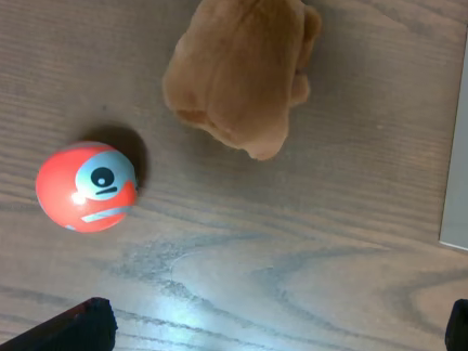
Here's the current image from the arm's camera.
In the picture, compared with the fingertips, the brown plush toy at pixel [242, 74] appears higher.
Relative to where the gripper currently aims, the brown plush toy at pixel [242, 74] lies 2cm to the left and 4cm up.
